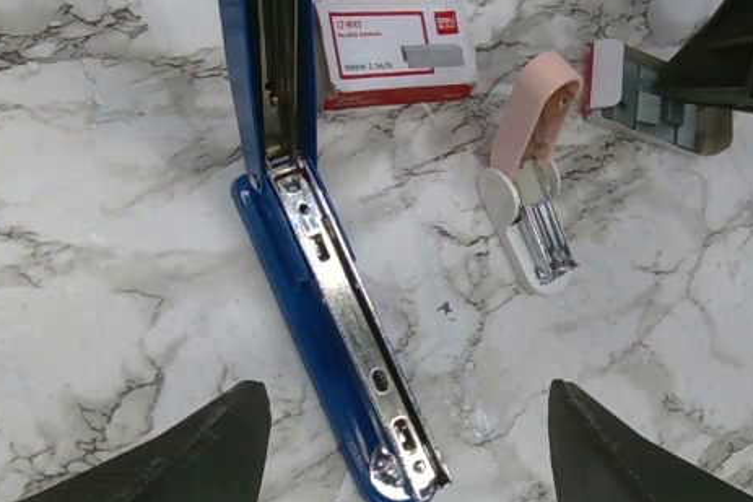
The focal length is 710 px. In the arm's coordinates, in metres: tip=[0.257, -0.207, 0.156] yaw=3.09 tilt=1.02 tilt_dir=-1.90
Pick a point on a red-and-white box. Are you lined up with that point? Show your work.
Red-and-white box: at (397, 46)
Where the gripper would land, going straight down: (270, 385)
Error right in the image ≈ 0.045 m
Error up in the image ≈ 0.139 m
Image right, in the arm's axes = (cos(yaw), sin(yaw)) = (cos(3.09), sin(3.09)) = (-0.999, 0.052)
Image up, in the arm's axes = (-sin(yaw), cos(yaw)) = (-0.052, -0.999)
Move = error right × image right + error up × image up = 0.045 × (-0.999, 0.052) + 0.139 × (-0.052, -0.999) = (-0.052, -0.137) m
New position = tip + move = (0.257, -0.207) + (-0.052, -0.137) = (0.205, -0.344) m
Distance to move = √((-0.052)² + (-0.137)²) = 0.147 m
Lined up (within 0.02 m)? 0.147 ≥ 0.02, so no
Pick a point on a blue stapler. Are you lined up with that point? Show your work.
Blue stapler: at (274, 202)
Where the gripper would land, going straight down: (270, 385)
Error right in the image ≈ -0.005 m
Error up in the image ≈ 0.067 m
Image right, in the arm's axes = (cos(yaw), sin(yaw)) = (cos(3.09), sin(3.09)) = (-0.999, 0.052)
Image up, in the arm's axes = (-sin(yaw), cos(yaw)) = (-0.052, -0.999)
Move = error right × image right + error up × image up = -0.005 × (-0.999, 0.052) + 0.067 × (-0.052, -0.999) = (0.002, -0.067) m
New position = tip + move = (0.257, -0.207) + (0.002, -0.067) = (0.259, -0.274) m
Distance to move = √(0.002² + (-0.067)²) = 0.067 m
Lined up (within 0.02 m)? 0.067 ≥ 0.02, so no
